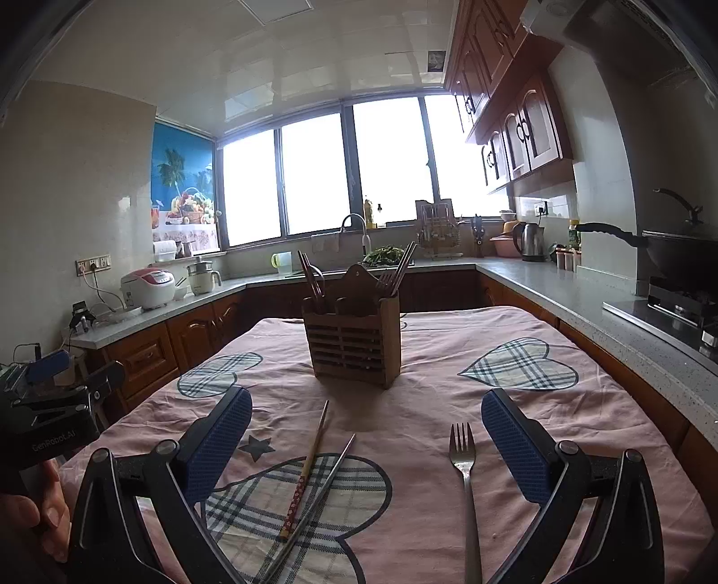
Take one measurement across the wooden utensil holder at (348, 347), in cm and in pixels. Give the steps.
Real size ≈ 15.5 cm
Edges: (308, 344), (400, 342)
Size in pixels = sqrt((400 - 308)^2 + (344 - 342)^2) = 92 px
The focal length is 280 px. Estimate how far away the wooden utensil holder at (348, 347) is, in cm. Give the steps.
Depth = focal length * real size / size in pixels = 280 * 15.5 / 92 = 47.2 cm
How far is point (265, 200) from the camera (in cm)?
231.1
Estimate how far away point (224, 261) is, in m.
2.30
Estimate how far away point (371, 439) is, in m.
0.30
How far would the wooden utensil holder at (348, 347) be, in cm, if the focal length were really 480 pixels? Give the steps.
Depth = focal length * real size / size in pixels = 480 * 15.5 / 92 = 80.9 cm
